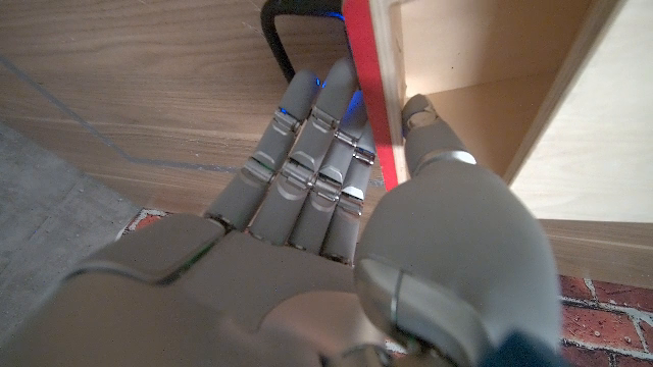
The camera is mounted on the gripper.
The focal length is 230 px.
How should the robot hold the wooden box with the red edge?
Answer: Grip its side wall firmly
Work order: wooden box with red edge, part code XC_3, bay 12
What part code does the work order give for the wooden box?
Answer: XC_3
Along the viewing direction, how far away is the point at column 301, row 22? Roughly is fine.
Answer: About 7 in
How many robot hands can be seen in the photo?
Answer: There is one robot hand.
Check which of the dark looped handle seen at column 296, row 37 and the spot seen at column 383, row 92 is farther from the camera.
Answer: The dark looped handle
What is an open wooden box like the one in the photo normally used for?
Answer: It is normally used for storing or holding things.
